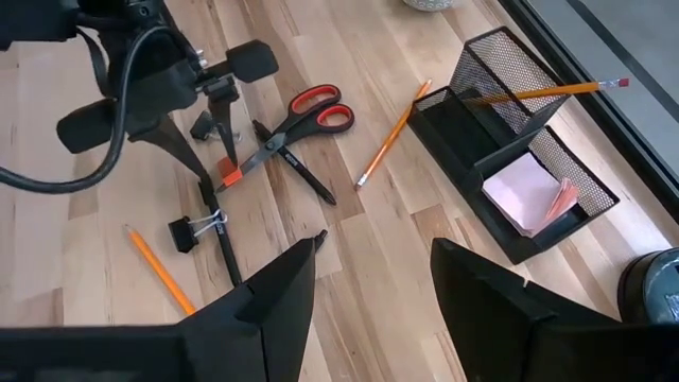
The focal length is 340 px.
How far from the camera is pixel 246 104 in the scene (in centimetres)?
42.2

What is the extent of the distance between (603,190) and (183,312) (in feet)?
1.355

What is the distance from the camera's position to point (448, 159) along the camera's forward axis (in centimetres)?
37.4

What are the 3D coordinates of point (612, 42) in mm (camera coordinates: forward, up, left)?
(1695, 742, -1323)

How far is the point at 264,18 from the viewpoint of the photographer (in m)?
0.485

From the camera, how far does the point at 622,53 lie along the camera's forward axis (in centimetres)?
166.0

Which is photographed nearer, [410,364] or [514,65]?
[410,364]

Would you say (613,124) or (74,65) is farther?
(74,65)

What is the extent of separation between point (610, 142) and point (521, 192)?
157 millimetres

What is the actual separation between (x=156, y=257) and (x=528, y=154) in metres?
0.407

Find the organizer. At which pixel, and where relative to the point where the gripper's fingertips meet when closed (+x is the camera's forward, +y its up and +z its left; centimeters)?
(520, 159), offset (26.8, 5.4, -18.1)

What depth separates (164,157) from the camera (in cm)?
38.9

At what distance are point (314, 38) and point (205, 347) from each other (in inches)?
19.26

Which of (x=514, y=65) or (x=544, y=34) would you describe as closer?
(x=514, y=65)

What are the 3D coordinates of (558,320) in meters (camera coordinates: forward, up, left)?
(0.058, -0.022, -0.036)

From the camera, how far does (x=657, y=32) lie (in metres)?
1.720

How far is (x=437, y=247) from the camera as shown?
0.102 metres

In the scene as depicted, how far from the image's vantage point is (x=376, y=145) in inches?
15.88
